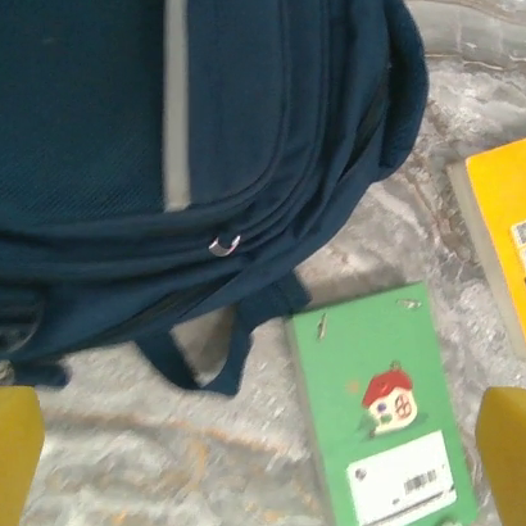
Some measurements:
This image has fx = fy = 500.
Operator: Imagine someone sliding the black buckle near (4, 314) over to the backpack near (107, 123). Right or left, in the image?
Robot: Right
Operator: In the image, does the black buckle appear up or down from the grey reflective strip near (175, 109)?
Robot: Down
Operator: Please say whether the grey reflective strip appears left or right of the black buckle in the photo.
Robot: Right
Operator: Image-space vertical direction needed to move the black buckle onto the backpack near (107, 123): up or down?
Robot: Up
